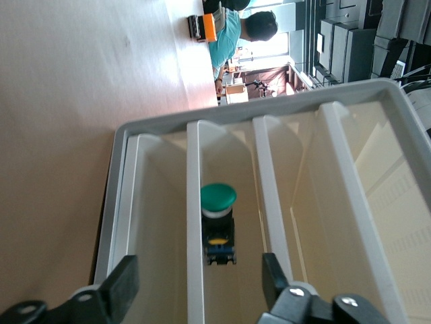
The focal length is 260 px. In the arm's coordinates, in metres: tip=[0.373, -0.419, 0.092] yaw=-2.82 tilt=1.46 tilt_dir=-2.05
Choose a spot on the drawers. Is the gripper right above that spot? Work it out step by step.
Drawers: pixel (199, 287)
Spot straight below the gripper: (58, 273)
Gap right in the picture ≈ 0.042 m
Gap up in the picture ≈ -0.003 m
Picture right, in the arm's axes = (cos(yaw), sin(yaw)) = (cos(-2.82), sin(-2.82)) = (-0.949, -0.316)
Picture up, in the arm's axes = (-sin(yaw), cos(yaw)) = (0.316, -0.949)
Move = gap right × picture right + gap up × picture up = 0.042 × (-0.949, -0.316) + (-0.003) × (0.316, -0.949) = (-0.041, -0.010) m
New position = tip + move = (0.373, -0.419) + (-0.041, -0.010) = (0.332, -0.429) m
Length of the move = √((-0.041)² + (-0.010)²) = 0.042 m
Lined up (within 0.02 m)? 0.042 ≥ 0.02, so no
